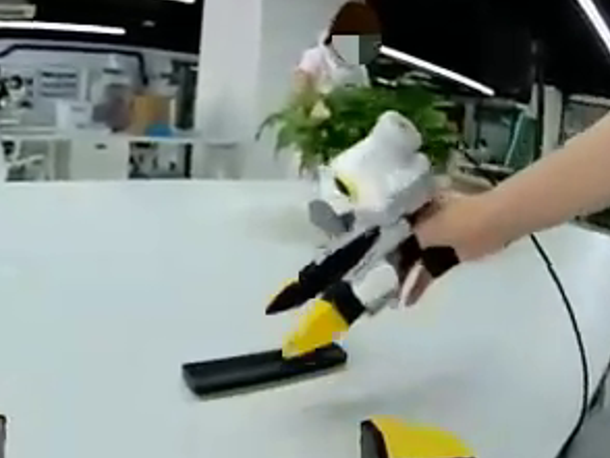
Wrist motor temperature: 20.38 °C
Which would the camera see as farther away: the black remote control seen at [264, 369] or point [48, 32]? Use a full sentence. Given the black remote control seen at [264, 369] and point [48, 32], the farther one from the lens is point [48, 32].
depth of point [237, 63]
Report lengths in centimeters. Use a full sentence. The estimated depth of point [237, 63] from the camera is 310.2 centimeters.
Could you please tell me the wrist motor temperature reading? 20.38 °C
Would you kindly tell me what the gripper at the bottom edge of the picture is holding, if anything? The gripper at the bottom edge doesn't appear to be holding anything.
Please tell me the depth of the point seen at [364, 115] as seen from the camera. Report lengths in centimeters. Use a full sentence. The point seen at [364, 115] sits 78.9 centimeters from the camera.
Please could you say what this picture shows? It shows someone using a hand-held gripper at a white table in an indoor workspace.
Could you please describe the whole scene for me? A person's arm reaches in from the right, holding a white gripper device with black and yellow fingers over a white table with a long black object on it. Behind the table are green leaves and a person in a light top, in what looks like a bright workspace with a white pillar. A black cable runs down the right side, and part of another yellow and black finger shows at the bottom edge.
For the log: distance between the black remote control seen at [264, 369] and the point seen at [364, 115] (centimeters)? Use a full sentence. Taking depth into account, the black remote control seen at [264, 369] and the point seen at [364, 115] are 55.7 centimeters apart.
